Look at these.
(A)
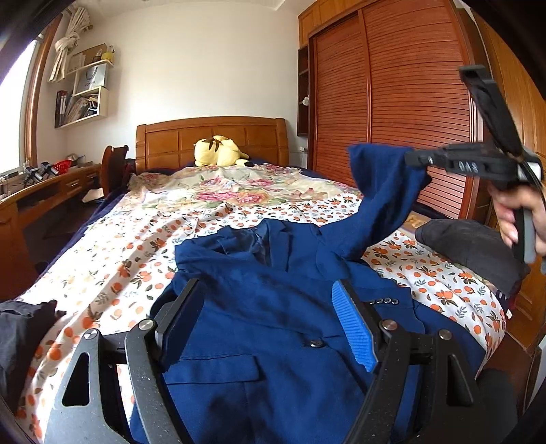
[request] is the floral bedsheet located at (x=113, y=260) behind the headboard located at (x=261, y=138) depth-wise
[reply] no
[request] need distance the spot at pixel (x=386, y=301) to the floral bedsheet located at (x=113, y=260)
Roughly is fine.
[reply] 65 cm
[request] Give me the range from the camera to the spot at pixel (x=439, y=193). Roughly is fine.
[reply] 72 cm
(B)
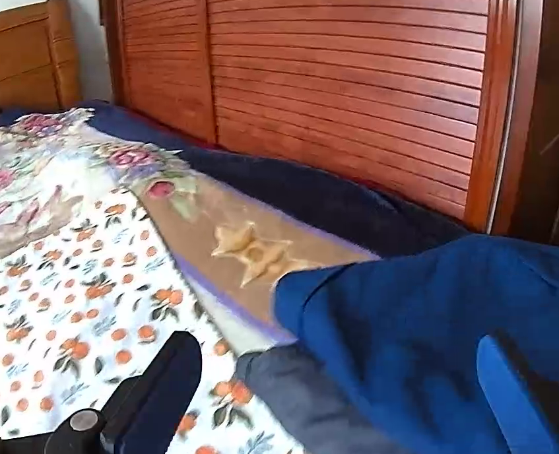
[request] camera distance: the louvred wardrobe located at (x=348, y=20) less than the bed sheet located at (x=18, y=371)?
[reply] no
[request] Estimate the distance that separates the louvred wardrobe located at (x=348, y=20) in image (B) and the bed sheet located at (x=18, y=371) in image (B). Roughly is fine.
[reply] 68 cm
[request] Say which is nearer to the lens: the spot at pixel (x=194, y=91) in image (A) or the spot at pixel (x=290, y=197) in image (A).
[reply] the spot at pixel (x=290, y=197) in image (A)
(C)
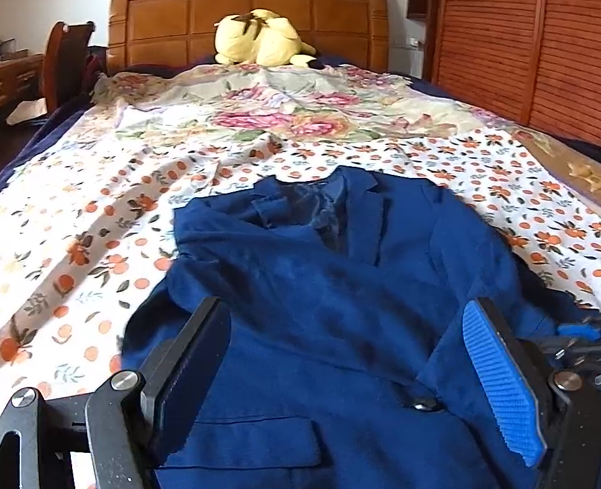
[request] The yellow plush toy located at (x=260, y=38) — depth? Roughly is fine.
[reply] 152 cm
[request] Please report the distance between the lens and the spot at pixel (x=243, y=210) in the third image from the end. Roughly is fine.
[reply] 84 cm
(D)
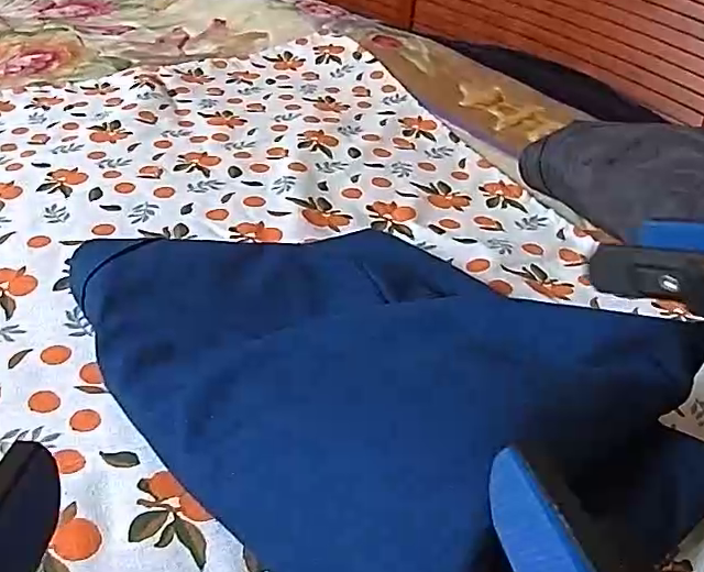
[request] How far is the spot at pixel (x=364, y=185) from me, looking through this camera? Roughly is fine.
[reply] 67 cm
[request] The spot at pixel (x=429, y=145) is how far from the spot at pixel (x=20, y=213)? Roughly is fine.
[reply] 45 cm
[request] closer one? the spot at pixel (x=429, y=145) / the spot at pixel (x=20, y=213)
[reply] the spot at pixel (x=20, y=213)
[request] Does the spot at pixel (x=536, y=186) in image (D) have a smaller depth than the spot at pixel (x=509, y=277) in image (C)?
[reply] no
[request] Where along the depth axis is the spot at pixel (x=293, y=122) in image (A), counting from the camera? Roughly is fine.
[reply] 205 cm
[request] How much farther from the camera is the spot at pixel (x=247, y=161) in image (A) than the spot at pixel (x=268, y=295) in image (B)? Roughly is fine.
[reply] 116 cm
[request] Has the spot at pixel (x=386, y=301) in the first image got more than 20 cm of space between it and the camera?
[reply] yes
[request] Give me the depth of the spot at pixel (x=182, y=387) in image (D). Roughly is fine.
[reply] 35 cm
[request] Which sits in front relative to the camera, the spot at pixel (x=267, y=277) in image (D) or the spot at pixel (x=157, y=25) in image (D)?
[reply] the spot at pixel (x=267, y=277) in image (D)
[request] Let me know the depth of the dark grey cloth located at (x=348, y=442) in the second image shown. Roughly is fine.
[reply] 25 cm
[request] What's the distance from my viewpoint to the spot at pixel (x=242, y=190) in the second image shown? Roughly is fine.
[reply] 65 cm
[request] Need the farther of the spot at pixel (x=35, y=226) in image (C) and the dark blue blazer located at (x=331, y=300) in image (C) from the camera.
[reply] the spot at pixel (x=35, y=226) in image (C)
